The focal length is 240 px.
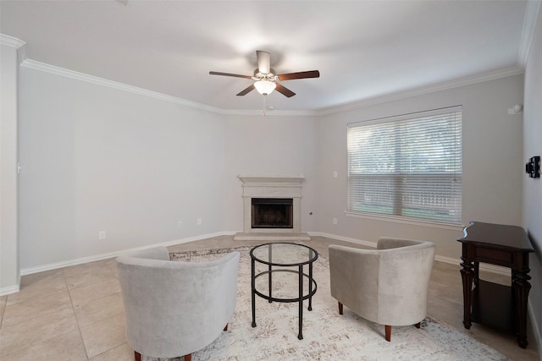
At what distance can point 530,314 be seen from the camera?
7.22ft

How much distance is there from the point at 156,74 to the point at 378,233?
14.5 feet

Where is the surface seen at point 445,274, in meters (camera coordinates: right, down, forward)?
(2.28, 1.22, 3.10)

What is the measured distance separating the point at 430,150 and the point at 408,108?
78 cm

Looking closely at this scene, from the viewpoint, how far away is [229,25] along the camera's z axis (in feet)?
7.18

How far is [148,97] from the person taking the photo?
406 centimetres

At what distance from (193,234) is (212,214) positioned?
1.81ft

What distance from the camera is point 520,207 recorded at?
2990 millimetres

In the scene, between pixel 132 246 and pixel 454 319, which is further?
pixel 132 246

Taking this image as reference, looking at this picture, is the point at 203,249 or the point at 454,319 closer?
the point at 454,319

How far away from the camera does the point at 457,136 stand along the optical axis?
3459 millimetres

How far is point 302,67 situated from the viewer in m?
3.01

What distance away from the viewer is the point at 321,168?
513cm

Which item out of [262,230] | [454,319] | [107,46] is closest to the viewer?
[454,319]

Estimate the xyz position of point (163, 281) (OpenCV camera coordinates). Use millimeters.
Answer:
(-648, 610, 1428)

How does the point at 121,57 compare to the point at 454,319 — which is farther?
the point at 121,57

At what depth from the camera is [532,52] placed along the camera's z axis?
2293 millimetres

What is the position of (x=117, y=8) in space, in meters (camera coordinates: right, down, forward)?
(-1.29, -1.45, 2.00)

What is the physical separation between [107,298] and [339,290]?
7.69 ft

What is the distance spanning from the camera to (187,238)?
4.62m

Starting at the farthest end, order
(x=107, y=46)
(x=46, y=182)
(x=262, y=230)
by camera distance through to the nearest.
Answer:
(x=262, y=230), (x=46, y=182), (x=107, y=46)

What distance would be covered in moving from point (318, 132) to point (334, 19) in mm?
3121

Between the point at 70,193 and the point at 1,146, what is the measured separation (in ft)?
3.25
